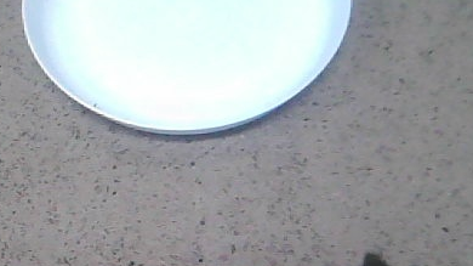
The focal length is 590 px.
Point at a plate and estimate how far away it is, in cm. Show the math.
Location: (187, 12)
Endpoints: (23, 22), (348, 22)
Apparent size = 348 - 23 = 325 px
Actual size ≈ 17.8 cm
Depth = focal length * actual size / apparent size = 590 * 17.8 / 325 = 32.3 cm
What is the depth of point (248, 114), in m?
0.31
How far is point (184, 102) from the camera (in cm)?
32.5
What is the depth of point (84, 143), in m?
0.32
